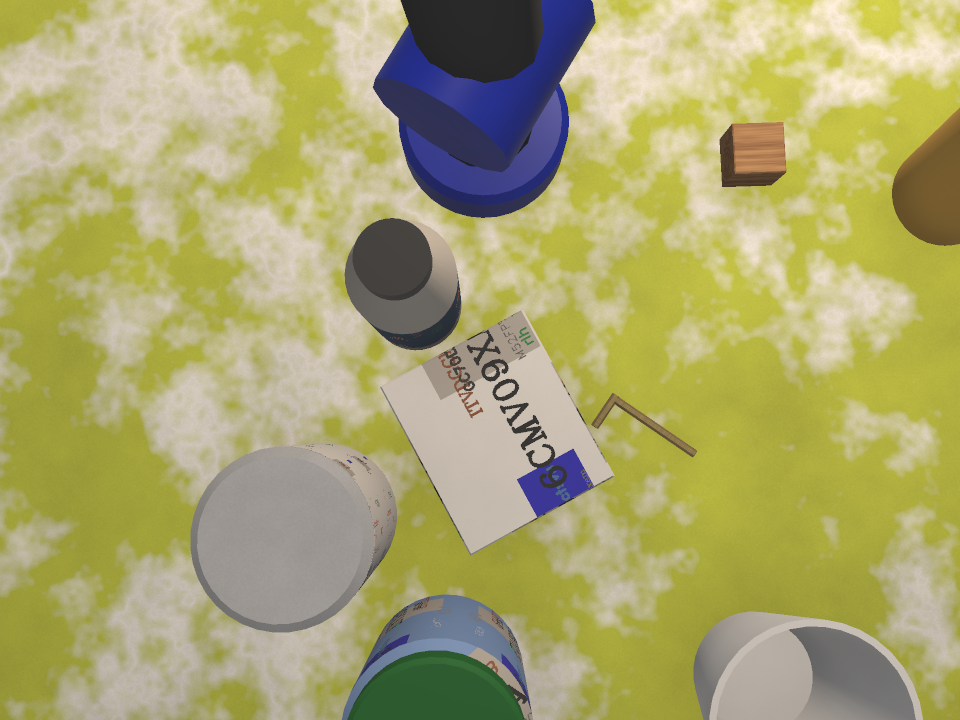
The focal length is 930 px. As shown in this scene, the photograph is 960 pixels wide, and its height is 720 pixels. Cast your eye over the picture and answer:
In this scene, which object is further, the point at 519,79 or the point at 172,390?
the point at 172,390

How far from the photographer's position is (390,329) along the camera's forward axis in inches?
15.45

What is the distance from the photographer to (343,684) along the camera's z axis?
0.472 metres

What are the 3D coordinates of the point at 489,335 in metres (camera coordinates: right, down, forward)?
(0.005, -0.012, 0.455)

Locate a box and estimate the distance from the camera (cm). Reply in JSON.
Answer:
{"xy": [497, 432], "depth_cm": 45.1}

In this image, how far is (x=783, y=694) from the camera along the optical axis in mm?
468

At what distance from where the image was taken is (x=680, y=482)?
480 mm

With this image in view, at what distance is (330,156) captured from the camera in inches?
19.43

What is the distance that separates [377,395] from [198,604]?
14.0 centimetres

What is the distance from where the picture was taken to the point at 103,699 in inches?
18.57

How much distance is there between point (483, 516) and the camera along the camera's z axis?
0.448 m

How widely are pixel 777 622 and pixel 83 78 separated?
44.1 centimetres

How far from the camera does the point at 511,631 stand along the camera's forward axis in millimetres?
467

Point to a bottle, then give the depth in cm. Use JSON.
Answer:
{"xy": [404, 283], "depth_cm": 35.3}

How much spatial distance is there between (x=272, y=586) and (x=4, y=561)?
0.196 metres

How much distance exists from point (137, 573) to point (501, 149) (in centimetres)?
28.9

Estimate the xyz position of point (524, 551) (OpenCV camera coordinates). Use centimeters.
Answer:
(2.3, 9.8, 47.7)

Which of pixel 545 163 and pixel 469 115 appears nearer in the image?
pixel 469 115

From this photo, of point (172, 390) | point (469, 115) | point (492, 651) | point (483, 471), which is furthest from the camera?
point (172, 390)
